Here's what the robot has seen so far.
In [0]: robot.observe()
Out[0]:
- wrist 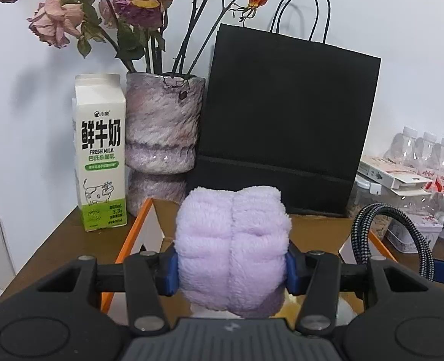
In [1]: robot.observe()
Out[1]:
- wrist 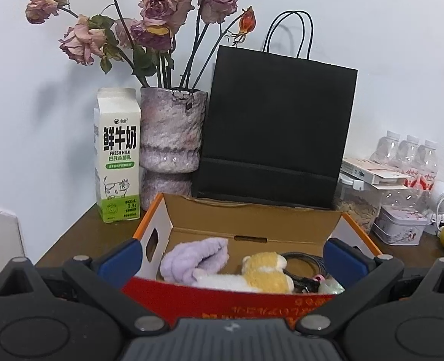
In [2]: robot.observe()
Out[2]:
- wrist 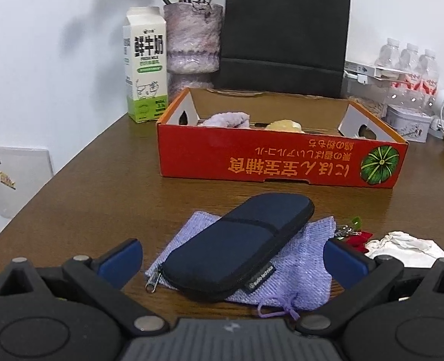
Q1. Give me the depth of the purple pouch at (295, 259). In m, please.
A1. ~0.205 m

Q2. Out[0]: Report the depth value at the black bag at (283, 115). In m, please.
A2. ~0.406 m

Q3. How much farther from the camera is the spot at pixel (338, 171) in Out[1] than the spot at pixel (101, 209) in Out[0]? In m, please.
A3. 0.079 m

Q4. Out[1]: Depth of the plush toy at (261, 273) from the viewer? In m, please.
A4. ~0.315 m

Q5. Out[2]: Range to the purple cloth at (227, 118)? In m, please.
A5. ~0.408 m

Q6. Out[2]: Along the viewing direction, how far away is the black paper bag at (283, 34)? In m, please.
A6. ~0.503 m

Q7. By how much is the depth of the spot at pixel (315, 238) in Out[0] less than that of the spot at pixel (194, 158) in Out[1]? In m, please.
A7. 0.089 m

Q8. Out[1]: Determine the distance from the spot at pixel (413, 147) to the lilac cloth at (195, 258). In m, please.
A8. ~0.576 m

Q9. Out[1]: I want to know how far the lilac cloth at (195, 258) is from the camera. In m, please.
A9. ~0.337 m

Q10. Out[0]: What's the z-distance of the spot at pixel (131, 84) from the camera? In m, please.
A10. ~0.386 m

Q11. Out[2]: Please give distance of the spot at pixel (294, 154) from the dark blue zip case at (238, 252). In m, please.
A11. ~0.181 m

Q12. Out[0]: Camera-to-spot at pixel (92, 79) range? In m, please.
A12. ~0.362 m

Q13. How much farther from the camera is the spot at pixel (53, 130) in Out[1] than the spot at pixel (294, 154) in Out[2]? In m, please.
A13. 0.280 m

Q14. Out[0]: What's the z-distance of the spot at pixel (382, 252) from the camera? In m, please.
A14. ~0.338 m

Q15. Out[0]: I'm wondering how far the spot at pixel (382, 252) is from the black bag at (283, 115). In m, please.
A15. ~0.244 m

